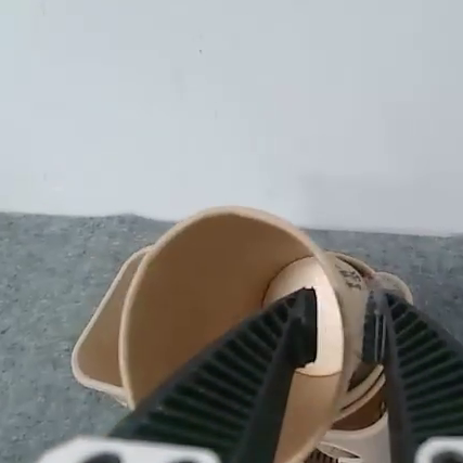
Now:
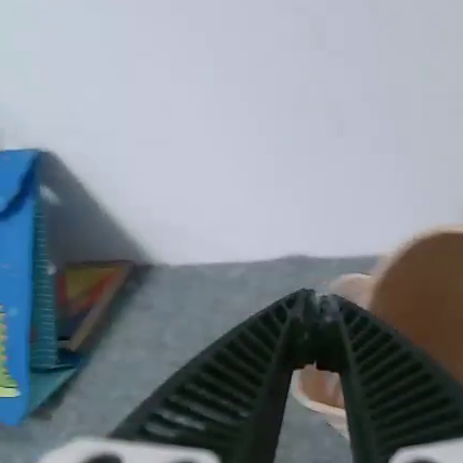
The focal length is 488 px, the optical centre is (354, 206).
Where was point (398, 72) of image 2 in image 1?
[243, 40]
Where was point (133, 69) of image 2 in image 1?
out of view
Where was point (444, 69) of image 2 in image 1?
[289, 47]
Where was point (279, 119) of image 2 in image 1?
[111, 67]
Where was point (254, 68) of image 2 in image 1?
[82, 6]
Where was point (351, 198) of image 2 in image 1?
[192, 163]
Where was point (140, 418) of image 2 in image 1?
on the gripper
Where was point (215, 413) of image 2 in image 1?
on the gripper
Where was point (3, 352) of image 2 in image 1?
out of view
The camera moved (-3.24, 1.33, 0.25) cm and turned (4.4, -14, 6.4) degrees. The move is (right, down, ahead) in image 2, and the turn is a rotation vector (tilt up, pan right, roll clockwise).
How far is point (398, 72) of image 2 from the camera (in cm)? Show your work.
Match in image 1: (243, 40)
Lens distortion: small
With the camera's turn undone = (243, 40) rotated by (-4.4, 14, -6.4) degrees = (350, 91)
Parallax in x = 350 - 398 = -48 px
Pixels from centre = 350 - 354 = -4 px
Depth = (focal length * move right - pixels from centre * move ahead) / parallax = (488 * (-3.24) - (-4) * 0.25) / (-48) = (-1581.12 - (-1)) / (-48) = -1580.12 / (-48) = 32.9 cm
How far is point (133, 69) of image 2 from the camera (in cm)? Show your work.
Match in image 1: out of view, so can't triangulate
Depth by eye: about 39.0 cm
